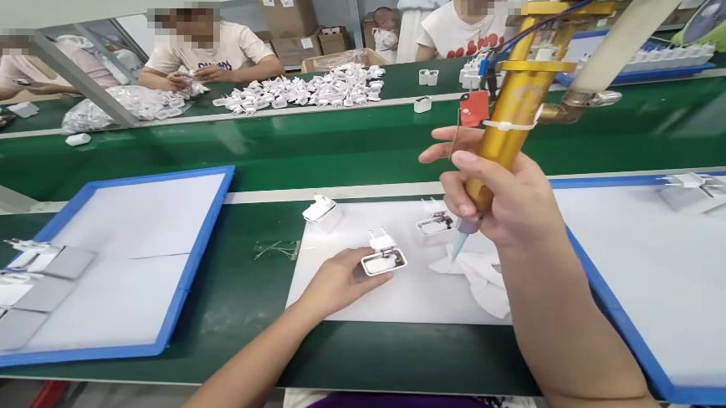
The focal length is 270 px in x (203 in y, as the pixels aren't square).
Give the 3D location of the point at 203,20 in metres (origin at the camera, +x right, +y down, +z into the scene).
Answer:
(-0.527, -0.803, 0.810)

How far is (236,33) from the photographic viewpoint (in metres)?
0.961

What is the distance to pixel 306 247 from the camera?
458 mm

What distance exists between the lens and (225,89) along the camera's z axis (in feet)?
3.282

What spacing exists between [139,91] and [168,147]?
1.093ft

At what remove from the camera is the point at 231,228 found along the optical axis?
1.721 ft

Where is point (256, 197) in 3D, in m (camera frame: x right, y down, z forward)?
(-0.222, -0.018, 0.561)

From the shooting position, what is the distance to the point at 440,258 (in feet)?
1.353

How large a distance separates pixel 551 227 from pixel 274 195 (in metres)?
0.473

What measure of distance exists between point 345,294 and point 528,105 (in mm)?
320

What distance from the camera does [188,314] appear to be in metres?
0.424

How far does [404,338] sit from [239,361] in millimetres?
192

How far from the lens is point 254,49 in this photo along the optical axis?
38.83 inches

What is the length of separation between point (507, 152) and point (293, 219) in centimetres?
40.7

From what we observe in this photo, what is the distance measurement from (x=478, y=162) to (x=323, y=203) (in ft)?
0.925

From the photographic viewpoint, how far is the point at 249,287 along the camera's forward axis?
17.18 inches

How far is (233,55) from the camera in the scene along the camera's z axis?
1.005 metres

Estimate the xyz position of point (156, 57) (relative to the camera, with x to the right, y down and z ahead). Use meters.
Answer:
(-0.815, -0.764, 0.986)
